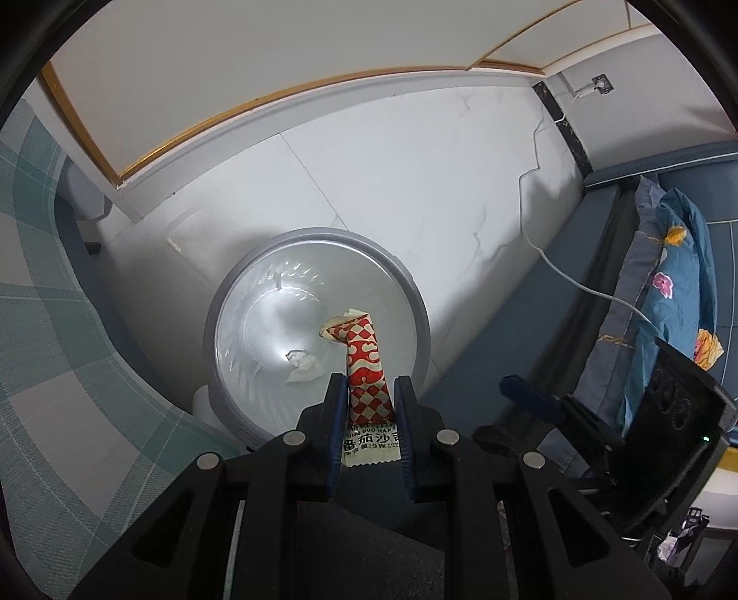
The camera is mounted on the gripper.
depth separation pixel (x=282, y=235) to the bin at (x=417, y=295): 5.1 cm
the sachet at (x=364, y=364) ↔ the bin at (x=417, y=295) distance: 16.4 cm
the sachet at (x=364, y=364) camera range: 11.7 cm
line length pixel (x=366, y=537) to pixel (x=167, y=374): 36.8 cm
pixel (x=312, y=209) / pixel (x=282, y=235) distance: 26.6 cm
